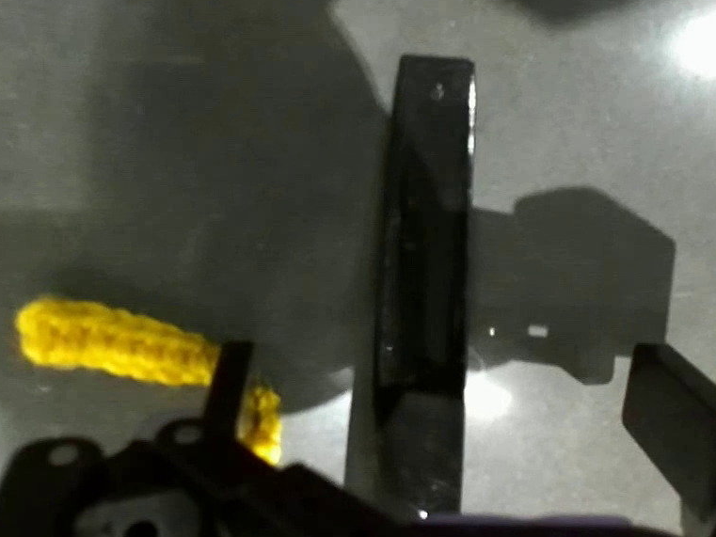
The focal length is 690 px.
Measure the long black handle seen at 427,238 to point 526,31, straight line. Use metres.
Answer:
About 0.049 metres.
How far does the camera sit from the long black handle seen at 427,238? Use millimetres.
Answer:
About 156 millimetres.
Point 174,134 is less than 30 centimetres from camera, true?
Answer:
yep
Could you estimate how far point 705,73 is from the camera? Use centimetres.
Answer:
16.3 centimetres or so.
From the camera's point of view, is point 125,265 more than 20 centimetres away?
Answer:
nope
